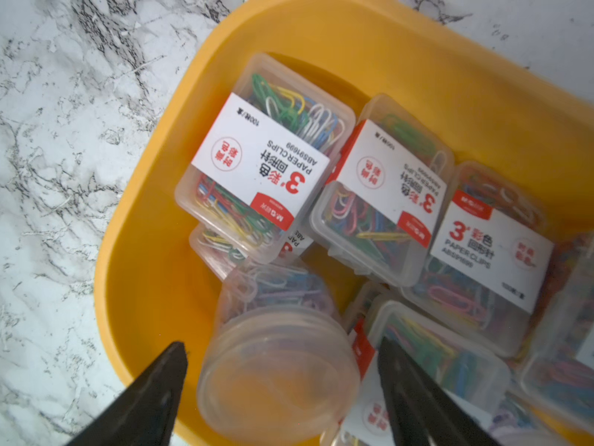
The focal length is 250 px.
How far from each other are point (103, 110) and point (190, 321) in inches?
5.72

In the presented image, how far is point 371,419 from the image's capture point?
10.2 cm

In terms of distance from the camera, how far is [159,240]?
107 millimetres

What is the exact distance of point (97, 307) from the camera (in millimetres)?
93

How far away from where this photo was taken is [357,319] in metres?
0.129

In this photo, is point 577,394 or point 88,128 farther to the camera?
point 88,128

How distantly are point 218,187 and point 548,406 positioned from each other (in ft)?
0.506

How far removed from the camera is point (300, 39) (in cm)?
9.7

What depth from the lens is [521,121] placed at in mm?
95

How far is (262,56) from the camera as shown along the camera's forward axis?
99 millimetres

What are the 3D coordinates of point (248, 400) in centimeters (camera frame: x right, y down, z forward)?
(-1.7, 5.7, 8.7)

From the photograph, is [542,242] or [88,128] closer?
[542,242]

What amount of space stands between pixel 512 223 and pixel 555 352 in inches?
1.94

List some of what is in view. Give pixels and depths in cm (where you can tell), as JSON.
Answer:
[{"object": "round clear tub", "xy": [278, 371]}, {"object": "storage box", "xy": [151, 270], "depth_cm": 10.8}]

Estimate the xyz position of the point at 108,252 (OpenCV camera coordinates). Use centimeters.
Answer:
(-7.2, 1.0, 9.1)

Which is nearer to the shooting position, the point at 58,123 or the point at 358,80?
the point at 358,80

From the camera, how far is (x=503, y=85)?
0.088 meters

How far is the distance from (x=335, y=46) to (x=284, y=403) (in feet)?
0.416
